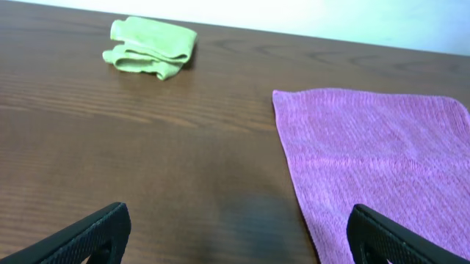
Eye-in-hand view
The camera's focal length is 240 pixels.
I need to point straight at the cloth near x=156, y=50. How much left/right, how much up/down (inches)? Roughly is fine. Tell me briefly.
That's 5 in to the left and 1 in up.
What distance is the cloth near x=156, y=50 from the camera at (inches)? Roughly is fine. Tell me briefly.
It's roughly 15 in from the lens.
